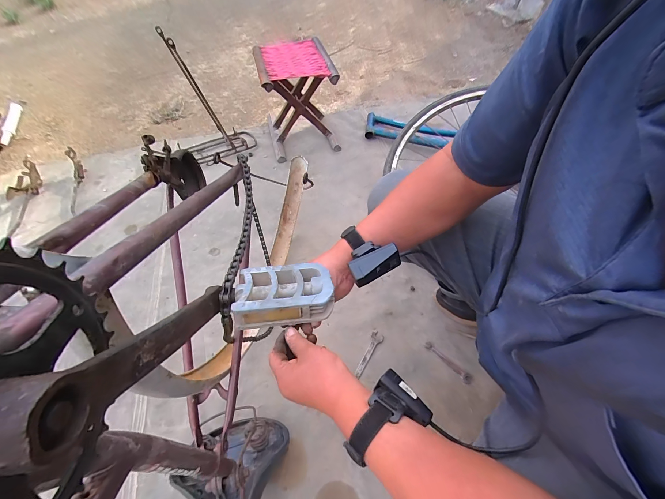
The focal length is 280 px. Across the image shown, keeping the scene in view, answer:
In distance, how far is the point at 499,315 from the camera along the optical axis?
11.95 inches

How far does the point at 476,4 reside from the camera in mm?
1664

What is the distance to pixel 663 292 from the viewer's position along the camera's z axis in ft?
0.455

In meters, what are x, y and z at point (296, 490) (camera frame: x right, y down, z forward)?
(-0.069, 0.459, 0.537)

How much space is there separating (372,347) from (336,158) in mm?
719

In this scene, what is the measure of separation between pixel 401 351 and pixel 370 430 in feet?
1.419

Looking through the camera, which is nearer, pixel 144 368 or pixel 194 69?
pixel 144 368

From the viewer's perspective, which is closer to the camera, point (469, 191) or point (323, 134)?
point (469, 191)

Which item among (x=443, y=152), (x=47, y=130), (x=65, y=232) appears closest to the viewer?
(x=65, y=232)

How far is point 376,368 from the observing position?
0.663 metres

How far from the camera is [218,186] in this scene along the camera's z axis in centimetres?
35.1

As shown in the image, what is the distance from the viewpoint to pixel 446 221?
387 mm

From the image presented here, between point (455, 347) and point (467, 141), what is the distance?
20.61 inches

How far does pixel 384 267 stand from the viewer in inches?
14.54

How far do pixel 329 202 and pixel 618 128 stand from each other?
80.4 centimetres

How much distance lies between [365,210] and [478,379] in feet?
1.851

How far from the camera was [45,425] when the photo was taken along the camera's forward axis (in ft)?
0.309

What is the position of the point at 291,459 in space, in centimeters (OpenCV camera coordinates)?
(-8.2, 42.0, 56.4)

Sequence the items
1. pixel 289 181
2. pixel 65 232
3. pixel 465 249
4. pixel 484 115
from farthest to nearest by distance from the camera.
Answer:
1. pixel 289 181
2. pixel 465 249
3. pixel 484 115
4. pixel 65 232

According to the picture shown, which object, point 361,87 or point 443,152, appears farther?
point 361,87

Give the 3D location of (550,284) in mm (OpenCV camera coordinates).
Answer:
(161, 26, 208)

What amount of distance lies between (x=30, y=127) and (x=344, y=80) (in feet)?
4.632

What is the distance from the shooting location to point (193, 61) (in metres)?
1.629
